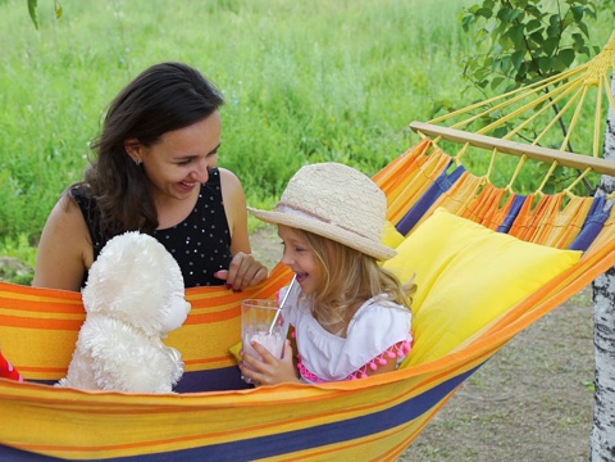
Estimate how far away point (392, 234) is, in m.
2.520
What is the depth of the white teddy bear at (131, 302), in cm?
209.0
